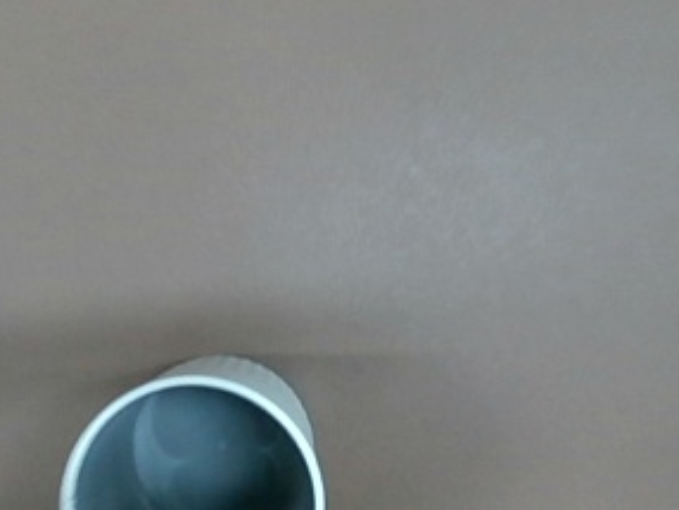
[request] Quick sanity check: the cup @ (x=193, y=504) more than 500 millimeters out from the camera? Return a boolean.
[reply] False
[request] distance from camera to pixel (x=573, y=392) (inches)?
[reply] 14.9 inches.
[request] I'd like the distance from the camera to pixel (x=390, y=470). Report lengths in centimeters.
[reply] 37.6 centimeters.
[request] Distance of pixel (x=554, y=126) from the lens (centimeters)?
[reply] 37.7 centimeters.
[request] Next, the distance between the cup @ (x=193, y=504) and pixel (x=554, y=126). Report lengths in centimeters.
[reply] 21.2 centimeters.
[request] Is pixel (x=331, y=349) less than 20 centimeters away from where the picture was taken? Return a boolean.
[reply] False
